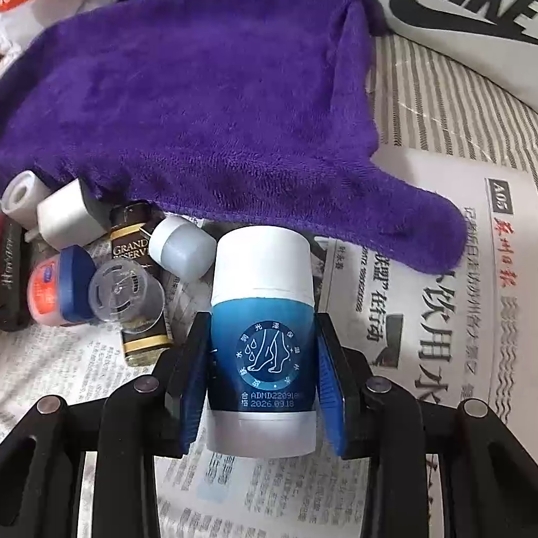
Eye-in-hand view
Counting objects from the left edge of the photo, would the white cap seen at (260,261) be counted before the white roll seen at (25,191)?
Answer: no
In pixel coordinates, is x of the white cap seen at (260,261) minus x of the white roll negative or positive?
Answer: positive
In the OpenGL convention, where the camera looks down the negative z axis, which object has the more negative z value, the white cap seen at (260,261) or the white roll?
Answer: the white roll
